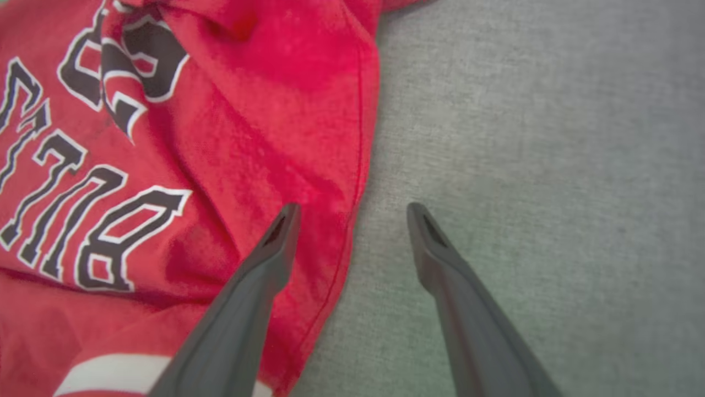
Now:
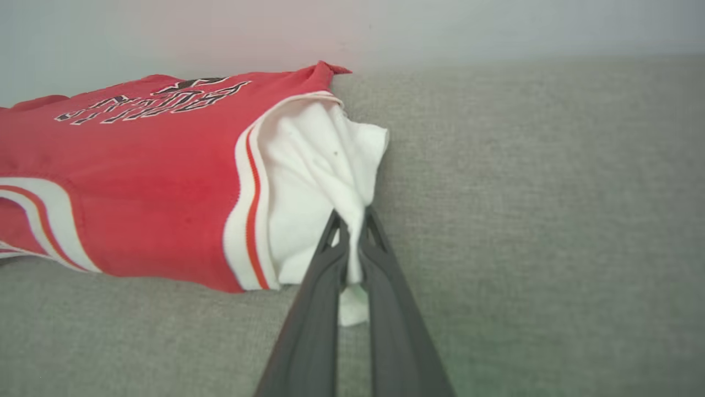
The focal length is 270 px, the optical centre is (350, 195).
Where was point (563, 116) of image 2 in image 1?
out of view
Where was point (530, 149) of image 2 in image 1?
out of view
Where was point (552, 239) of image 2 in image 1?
out of view
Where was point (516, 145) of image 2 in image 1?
out of view
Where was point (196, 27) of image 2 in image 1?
out of view
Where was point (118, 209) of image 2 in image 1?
out of view
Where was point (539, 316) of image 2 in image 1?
[536, 16]
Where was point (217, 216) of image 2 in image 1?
out of view
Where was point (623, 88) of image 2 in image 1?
out of view
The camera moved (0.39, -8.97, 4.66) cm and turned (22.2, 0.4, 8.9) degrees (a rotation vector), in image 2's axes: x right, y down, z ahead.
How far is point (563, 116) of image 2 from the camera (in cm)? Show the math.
Match in image 1: out of view, so can't triangulate
Depth by eye ≈ 15.6 cm
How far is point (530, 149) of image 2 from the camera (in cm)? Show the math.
Match in image 1: out of view, so can't triangulate
Depth by eye ≈ 14.4 cm
